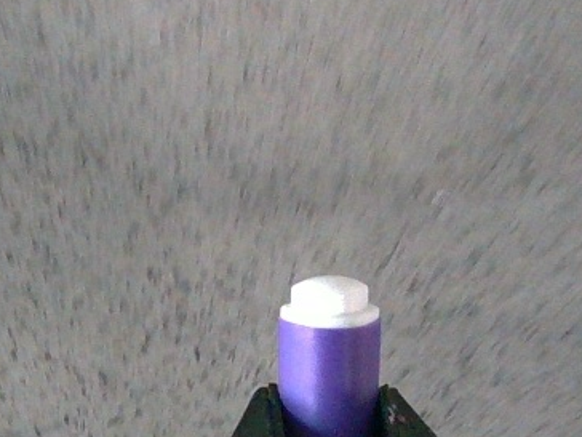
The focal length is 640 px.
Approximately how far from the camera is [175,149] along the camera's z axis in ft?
0.629

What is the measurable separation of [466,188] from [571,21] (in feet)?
0.227

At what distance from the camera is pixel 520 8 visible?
0.216m

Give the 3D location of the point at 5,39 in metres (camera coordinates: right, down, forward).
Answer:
(-0.087, -0.054, 0.196)

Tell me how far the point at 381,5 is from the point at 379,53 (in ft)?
0.055

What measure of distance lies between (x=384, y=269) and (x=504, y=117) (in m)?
0.063

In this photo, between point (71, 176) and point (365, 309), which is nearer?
point (365, 309)

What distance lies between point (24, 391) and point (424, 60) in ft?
0.509

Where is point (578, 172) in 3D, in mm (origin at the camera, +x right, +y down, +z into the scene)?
(89, -14, 203)

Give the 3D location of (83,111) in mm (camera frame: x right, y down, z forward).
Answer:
(-62, -32, 192)

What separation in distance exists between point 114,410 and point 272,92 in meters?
0.105

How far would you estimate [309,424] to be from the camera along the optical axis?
86 mm

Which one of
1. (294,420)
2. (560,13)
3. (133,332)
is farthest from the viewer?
(560,13)

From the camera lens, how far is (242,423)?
0.284 ft

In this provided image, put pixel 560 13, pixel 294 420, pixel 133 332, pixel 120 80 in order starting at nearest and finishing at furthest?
pixel 294 420, pixel 133 332, pixel 120 80, pixel 560 13

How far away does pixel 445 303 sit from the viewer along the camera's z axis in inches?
7.37

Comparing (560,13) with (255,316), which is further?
(560,13)

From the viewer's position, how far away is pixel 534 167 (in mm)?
202

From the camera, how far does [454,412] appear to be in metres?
0.179

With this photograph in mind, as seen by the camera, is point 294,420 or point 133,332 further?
point 133,332

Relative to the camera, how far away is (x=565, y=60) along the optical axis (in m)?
0.213

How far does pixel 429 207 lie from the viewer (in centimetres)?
19.5

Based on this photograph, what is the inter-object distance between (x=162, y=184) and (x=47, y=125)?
0.128 feet
